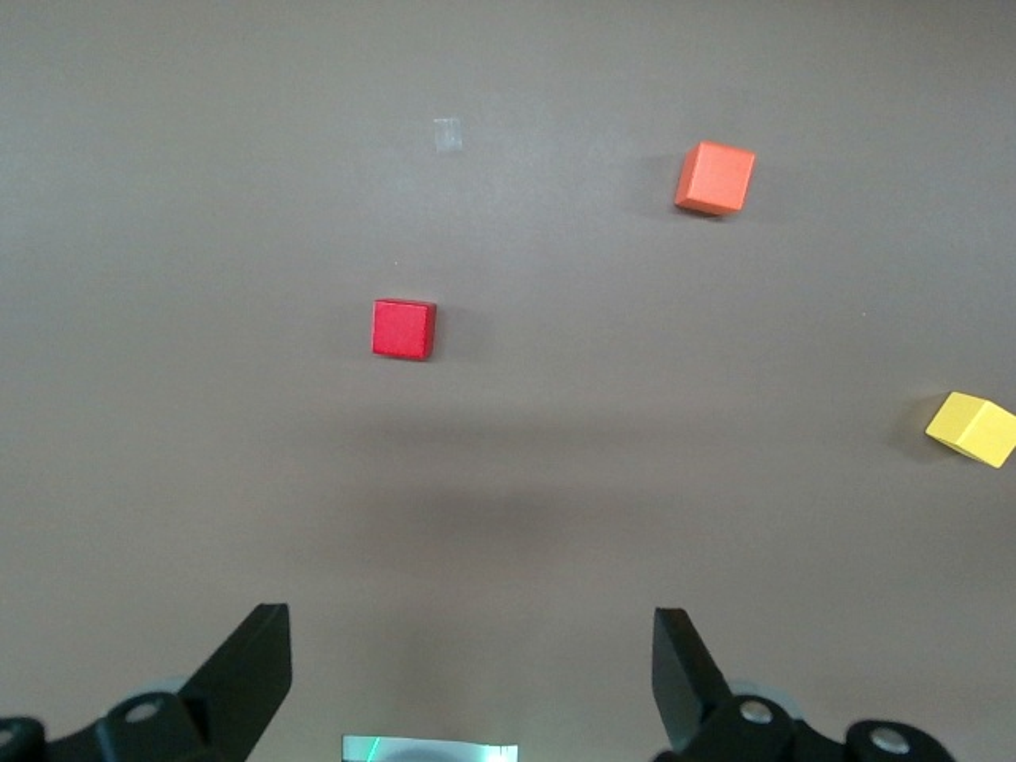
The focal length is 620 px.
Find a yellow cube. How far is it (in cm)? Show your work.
Position in the image: (975, 427)
Opposite edges: (962, 453), (990, 402)
Apparent size = sqrt((990 - 962)^2 + (453 - 402)^2) = 58 px
Actual size ≈ 5.3 cm
Distance = focal length * actual size / apparent size = 620 * 5.3 / 58 = 56.7 cm
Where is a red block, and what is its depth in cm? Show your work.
Position in the image: (404, 324)
Opposite edges: (373, 325), (432, 332)
Apparent size = sqrt((432 - 373)^2 + (332 - 325)^2) = 59 px
Actual size ≈ 5.3 cm
Distance = focal length * actual size / apparent size = 620 * 5.3 / 59 = 55.7 cm
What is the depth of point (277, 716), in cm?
68.7
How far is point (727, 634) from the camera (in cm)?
66.1
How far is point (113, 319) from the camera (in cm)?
60.4
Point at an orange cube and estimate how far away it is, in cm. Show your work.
Position in the image: (718, 170)
Opposite edges: (683, 171), (746, 186)
Apparent size = sqrt((746 - 683)^2 + (186 - 171)^2) = 65 px
Actual size ≈ 5.6 cm
Distance = focal length * actual size / apparent size = 620 * 5.6 / 65 = 53.4 cm
